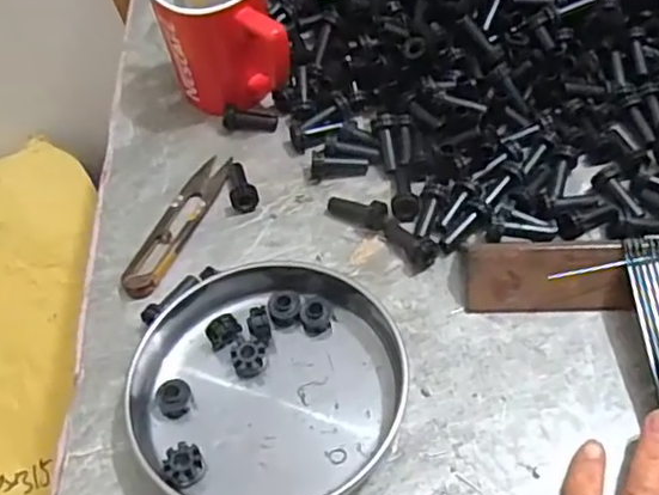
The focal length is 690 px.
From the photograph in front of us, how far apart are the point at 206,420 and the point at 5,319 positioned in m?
0.504

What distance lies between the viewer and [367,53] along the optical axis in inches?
20.24

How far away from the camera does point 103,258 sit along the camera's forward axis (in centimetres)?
44.9

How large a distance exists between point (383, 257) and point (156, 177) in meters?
0.174

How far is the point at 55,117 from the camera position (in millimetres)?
986

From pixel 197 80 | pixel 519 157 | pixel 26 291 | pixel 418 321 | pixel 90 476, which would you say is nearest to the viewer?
pixel 90 476

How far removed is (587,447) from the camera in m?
0.333

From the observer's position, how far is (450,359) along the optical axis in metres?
0.378

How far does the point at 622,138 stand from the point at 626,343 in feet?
0.529

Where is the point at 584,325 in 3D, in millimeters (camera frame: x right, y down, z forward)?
(143, 44, 385)

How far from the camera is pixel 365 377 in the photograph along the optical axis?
376 millimetres

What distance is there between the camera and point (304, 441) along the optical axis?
357 millimetres

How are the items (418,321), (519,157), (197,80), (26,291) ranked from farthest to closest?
(26,291), (197,80), (519,157), (418,321)

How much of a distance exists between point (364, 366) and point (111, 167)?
0.795 ft

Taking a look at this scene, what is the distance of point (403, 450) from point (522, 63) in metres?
0.283

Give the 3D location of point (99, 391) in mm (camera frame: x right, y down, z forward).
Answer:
(-127, 80, 385)

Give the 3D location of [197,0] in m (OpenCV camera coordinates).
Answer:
(-0.094, -0.178, 0.502)

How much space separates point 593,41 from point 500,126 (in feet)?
0.325

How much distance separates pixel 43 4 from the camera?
0.925m

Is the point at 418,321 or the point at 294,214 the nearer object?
the point at 418,321

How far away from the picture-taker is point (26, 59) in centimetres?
94.1

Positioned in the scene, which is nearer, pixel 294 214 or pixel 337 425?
pixel 337 425
